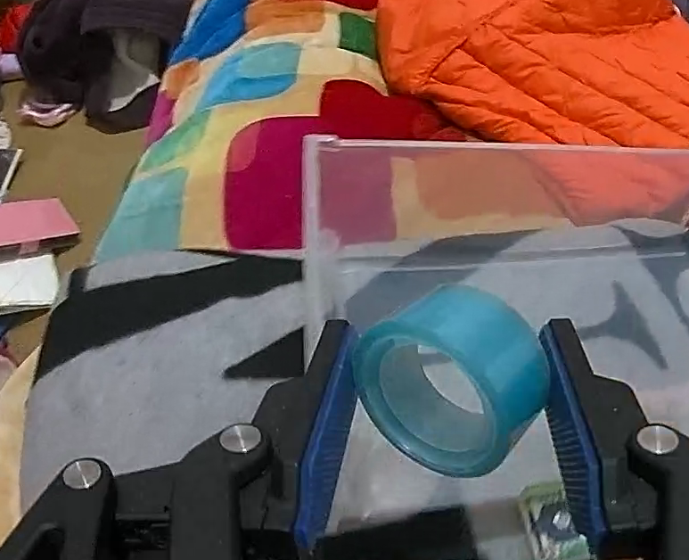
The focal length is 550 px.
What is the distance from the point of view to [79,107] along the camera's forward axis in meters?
0.860

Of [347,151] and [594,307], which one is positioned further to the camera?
[594,307]

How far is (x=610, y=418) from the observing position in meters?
0.079

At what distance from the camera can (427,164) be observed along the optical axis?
271mm

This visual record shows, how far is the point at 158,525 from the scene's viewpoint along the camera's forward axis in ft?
0.232

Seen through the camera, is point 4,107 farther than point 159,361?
Yes

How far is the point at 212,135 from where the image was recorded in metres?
0.528

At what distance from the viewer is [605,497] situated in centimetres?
6.5

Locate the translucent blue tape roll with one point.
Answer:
(451, 379)

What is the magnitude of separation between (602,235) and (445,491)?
0.196 meters

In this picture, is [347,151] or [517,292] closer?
[347,151]

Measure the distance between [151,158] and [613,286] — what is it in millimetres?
478

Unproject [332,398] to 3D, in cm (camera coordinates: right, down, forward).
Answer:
(-0.3, 2.1, 9.5)

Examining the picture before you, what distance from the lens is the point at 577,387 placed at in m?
0.088

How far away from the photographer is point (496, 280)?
0.985 feet

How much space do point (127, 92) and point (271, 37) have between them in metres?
0.325

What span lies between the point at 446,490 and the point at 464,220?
15.1cm

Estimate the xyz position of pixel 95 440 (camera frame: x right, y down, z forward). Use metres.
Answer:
(-0.116, 0.075, 0.226)
